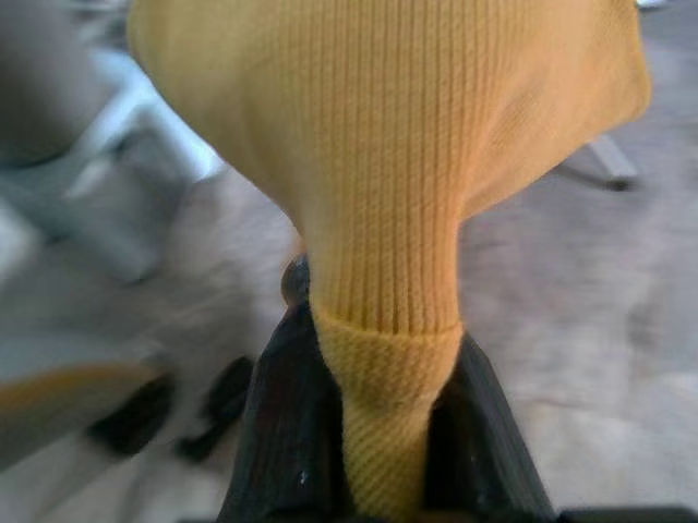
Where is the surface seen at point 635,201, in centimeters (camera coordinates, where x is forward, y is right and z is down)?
(87.3, 56.9, -11.0)

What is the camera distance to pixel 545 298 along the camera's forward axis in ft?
2.687

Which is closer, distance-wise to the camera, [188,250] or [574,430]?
[574,430]

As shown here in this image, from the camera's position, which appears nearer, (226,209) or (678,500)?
(678,500)

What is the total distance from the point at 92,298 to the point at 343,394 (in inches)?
37.53

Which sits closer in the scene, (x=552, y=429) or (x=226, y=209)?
(x=552, y=429)

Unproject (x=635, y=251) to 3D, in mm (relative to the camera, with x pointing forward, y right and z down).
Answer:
(837, 546, -10)

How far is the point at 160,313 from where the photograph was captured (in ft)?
2.771

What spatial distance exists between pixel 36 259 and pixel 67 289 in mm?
107

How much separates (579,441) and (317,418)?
803 millimetres

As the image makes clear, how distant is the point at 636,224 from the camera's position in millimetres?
855

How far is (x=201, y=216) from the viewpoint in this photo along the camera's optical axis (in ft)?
3.031

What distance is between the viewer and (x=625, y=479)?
26.84 inches

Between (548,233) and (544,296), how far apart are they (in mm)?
130

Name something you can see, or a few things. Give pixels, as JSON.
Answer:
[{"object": "yellow cloth", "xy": [382, 185]}]

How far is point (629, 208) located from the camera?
86.8 centimetres

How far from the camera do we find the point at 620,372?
0.758 metres

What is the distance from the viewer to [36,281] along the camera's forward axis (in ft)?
2.906
